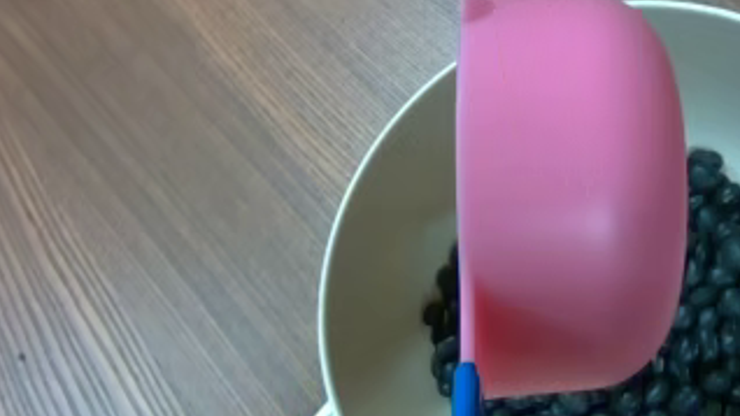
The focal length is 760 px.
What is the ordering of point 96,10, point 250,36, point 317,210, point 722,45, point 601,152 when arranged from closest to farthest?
point 601,152
point 722,45
point 317,210
point 250,36
point 96,10

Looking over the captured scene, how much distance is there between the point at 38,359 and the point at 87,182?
3.91 inches

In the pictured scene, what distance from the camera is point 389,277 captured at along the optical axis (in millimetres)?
250

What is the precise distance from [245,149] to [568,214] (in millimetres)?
314

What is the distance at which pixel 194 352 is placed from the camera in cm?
37.8

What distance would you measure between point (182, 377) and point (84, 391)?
62mm

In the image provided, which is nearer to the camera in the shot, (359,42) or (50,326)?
(359,42)

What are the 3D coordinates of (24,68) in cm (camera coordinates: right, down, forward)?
(-20.7, -8.3, 50.5)

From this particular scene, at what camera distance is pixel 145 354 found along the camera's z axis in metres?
0.392

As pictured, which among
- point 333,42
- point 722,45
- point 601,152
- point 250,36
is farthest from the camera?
point 250,36

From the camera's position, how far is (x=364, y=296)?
9.49 inches

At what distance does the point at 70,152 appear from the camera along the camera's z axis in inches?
18.19

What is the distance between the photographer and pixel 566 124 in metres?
0.104

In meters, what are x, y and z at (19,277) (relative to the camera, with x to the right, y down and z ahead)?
(-0.192, 0.040, 0.450)

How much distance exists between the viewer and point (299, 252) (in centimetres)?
36.7

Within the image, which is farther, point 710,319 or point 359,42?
point 359,42

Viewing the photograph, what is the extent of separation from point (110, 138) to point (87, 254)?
6.7 centimetres

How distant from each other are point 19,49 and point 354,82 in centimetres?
24.6

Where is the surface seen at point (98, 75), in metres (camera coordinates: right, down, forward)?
(-0.153, -0.075, 0.472)

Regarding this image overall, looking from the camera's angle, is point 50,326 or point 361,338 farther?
point 50,326

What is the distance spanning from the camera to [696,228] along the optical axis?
23.5 centimetres

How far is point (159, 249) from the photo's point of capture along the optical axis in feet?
1.341

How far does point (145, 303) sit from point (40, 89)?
16.9 cm
